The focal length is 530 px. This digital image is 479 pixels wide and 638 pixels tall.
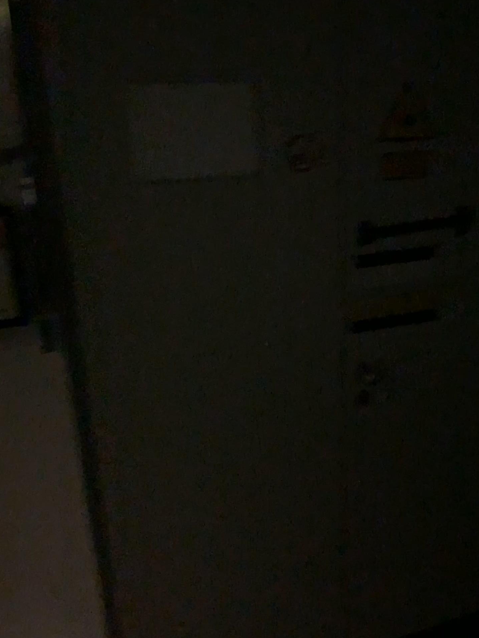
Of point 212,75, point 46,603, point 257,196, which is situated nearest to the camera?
point 212,75

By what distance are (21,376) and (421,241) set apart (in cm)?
110

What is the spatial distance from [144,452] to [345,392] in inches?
23.0

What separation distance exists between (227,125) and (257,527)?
43.6 inches

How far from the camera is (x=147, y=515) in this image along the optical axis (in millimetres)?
1445

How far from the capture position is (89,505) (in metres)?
1.40

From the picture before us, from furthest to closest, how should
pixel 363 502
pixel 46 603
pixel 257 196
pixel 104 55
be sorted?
pixel 363 502 > pixel 46 603 > pixel 257 196 > pixel 104 55

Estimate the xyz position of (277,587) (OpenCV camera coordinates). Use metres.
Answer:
(0.12, 0.82, 1.64)

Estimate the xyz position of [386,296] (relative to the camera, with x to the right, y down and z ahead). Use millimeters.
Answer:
(410, -62, 1494)

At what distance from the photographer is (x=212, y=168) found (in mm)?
1263

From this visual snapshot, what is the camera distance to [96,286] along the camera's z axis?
1256 millimetres

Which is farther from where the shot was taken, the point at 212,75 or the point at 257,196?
the point at 257,196

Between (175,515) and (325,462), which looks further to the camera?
(325,462)

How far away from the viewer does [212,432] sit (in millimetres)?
1442

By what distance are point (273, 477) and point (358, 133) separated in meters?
0.96

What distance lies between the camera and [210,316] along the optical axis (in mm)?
1357

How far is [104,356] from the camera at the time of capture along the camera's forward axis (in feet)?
4.28

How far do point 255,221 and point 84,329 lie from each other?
49 cm

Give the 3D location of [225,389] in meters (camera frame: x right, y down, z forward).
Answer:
(-0.04, 0.19, 1.42)

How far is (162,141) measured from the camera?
3.99 feet

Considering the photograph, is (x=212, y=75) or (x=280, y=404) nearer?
(x=212, y=75)

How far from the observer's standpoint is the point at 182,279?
51.7 inches

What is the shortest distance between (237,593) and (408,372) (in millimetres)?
830
